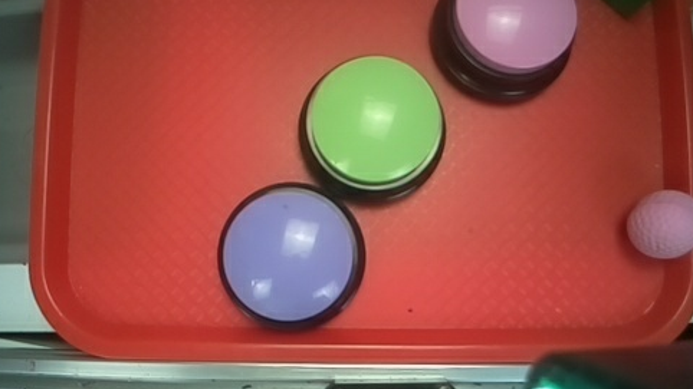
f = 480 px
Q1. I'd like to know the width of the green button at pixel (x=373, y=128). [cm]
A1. 8 centimetres

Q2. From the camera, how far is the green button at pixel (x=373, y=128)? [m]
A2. 0.26 metres

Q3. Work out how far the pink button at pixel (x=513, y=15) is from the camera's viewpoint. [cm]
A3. 26 centimetres

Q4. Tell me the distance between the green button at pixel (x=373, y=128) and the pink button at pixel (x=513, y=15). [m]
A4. 0.10 metres

